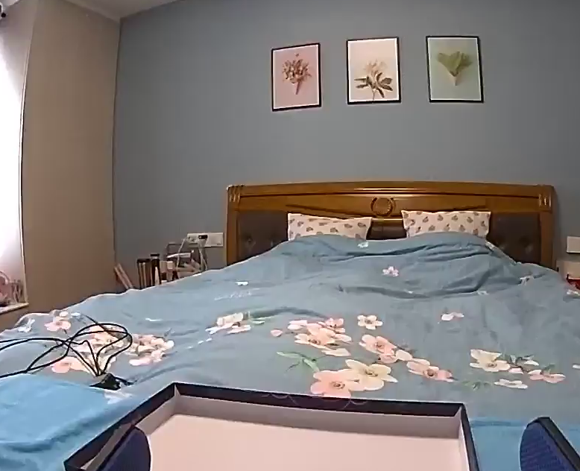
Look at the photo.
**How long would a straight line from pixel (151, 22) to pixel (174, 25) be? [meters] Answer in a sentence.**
I'd say 0.22m.

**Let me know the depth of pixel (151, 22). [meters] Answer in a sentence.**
I'd say 2.91m.

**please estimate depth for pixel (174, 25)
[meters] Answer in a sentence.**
Pixel (174, 25) sits about 2.85m away.

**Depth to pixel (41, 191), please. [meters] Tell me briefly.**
About 2.44m from the camera.

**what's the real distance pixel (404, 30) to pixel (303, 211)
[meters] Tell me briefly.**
~1.20m

